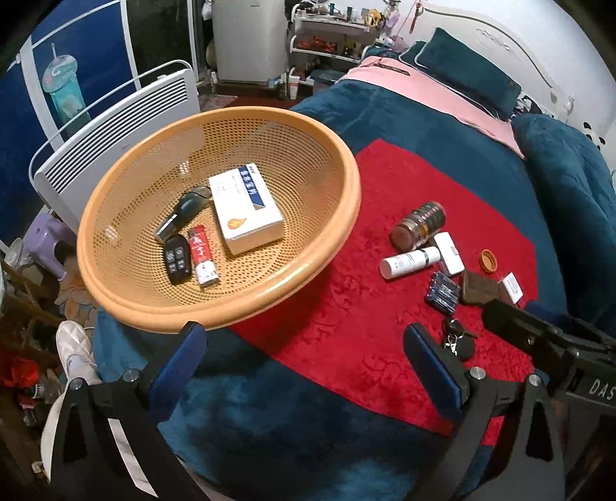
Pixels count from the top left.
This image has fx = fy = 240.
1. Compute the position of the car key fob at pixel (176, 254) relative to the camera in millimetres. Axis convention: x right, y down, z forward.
-145, -2, 234
